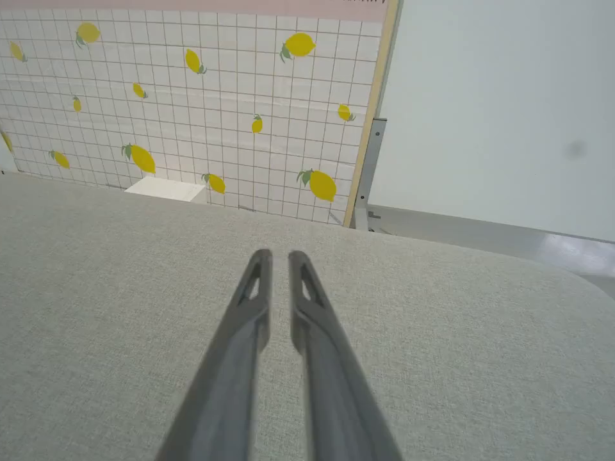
Query: how much further is pixel 539,239 than pixel 559,296 from the cam
Round it. Reply in plain English.
Result: Looks like 0.75 m.
Query: Tell me: pixel 87,77 or pixel 558,339, which is nearer the camera? Reply in plain English.
Result: That's pixel 558,339.
Query: If you measured from the camera, would pixel 507,438 or pixel 414,310 be closer? Reply in plain English.
Result: The closer one is pixel 507,438.
Query: What's the depth to pixel 218,180? Round it. Reply in plain English.
Result: Roughly 0.98 m.
Query: Measure pixel 559,296 to pixel 218,180, straight line. Round it. Reply in plain English.
Result: That's roughly 0.85 m.
